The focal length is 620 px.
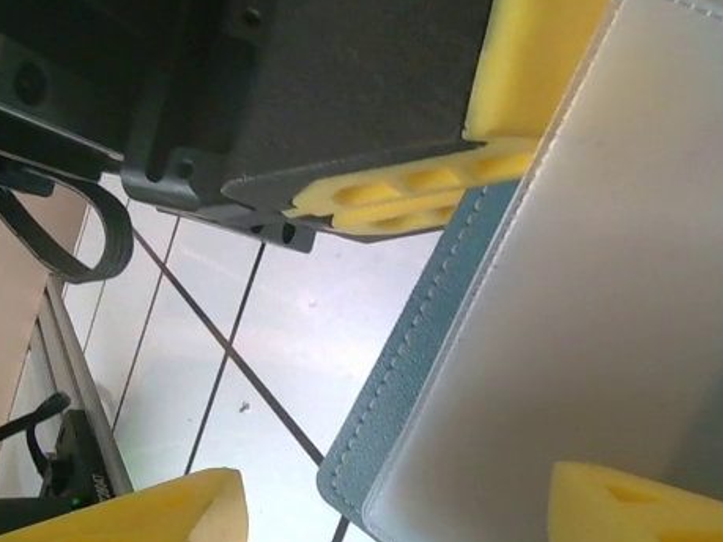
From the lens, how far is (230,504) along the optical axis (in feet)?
0.28

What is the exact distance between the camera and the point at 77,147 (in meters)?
0.10

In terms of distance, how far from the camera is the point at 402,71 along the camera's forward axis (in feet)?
0.27

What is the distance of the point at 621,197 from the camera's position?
0.08 metres

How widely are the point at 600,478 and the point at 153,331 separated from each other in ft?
0.93

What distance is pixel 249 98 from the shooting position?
88 millimetres

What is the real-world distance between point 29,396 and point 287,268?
1.374 ft

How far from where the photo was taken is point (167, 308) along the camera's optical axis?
0.32m

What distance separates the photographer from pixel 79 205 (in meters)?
0.54

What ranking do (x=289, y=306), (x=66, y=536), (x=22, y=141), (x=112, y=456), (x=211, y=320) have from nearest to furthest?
1. (x=66, y=536)
2. (x=22, y=141)
3. (x=289, y=306)
4. (x=211, y=320)
5. (x=112, y=456)

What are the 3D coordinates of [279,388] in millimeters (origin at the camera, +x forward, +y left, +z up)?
(217, 28, -41)

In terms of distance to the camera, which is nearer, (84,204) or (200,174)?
(200,174)

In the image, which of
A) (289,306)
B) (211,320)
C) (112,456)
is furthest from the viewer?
(112,456)

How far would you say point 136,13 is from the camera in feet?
0.30

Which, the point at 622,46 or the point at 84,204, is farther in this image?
the point at 84,204

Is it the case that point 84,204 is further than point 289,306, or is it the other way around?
point 84,204

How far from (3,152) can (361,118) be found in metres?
0.05

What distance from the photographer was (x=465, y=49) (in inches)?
3.17

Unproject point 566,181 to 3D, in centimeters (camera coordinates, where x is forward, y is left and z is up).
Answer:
(8.5, -2.8, 1.2)

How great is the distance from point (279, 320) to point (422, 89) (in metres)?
0.15

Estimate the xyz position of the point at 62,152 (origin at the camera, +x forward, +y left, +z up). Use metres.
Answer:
(0.101, 0.048, 0.019)
